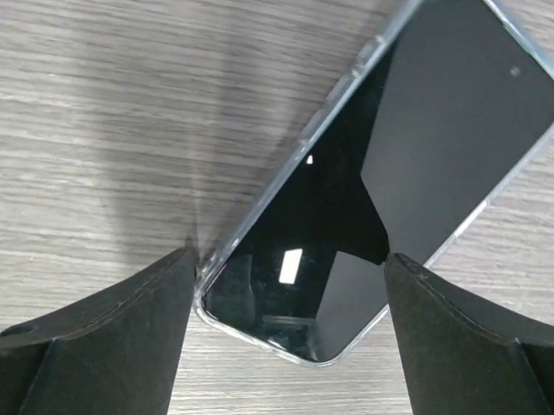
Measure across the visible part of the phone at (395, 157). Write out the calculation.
Physical size ≈ 15.2 cm
Edges: (235, 334), (516, 26)
Size in pixels = sqrt((516 - 235)^2 + (334 - 26)^2) = 417 px
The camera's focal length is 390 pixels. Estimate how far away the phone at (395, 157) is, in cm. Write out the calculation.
Distance = focal length * physical size / size in pixels = 390 * 15.2 / 417 = 14.2 cm
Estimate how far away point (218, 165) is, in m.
0.14
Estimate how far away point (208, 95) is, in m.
0.13
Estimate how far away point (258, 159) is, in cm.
14.0
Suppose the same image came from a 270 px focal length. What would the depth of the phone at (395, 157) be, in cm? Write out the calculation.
Distance = focal length * physical size / size in pixels = 270 * 15.2 / 417 = 9.8 cm
